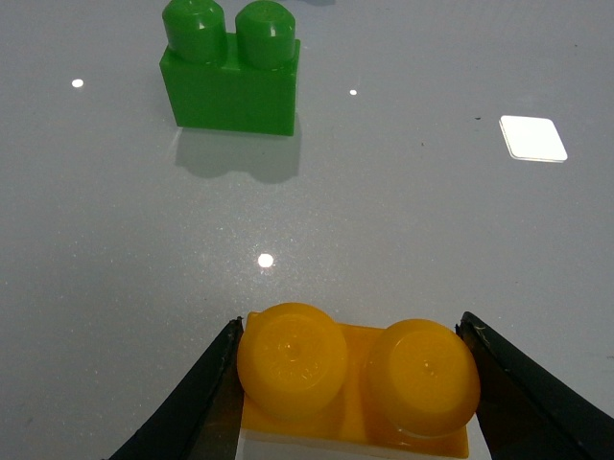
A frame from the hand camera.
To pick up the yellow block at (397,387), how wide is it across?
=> It's about 2.6 centimetres across.
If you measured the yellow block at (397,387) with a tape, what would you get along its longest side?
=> Somewhere around 5.3 centimetres.
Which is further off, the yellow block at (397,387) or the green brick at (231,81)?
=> The green brick, it's more distant.
